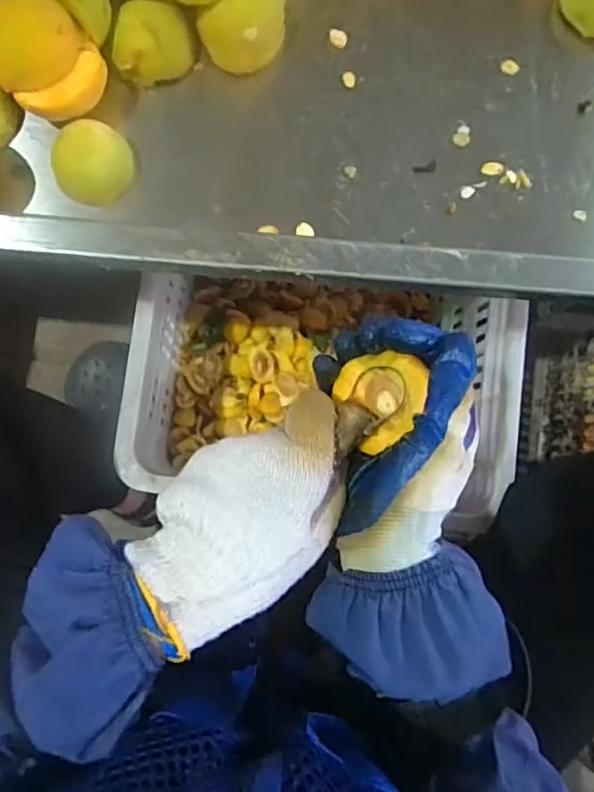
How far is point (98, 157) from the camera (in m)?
0.415
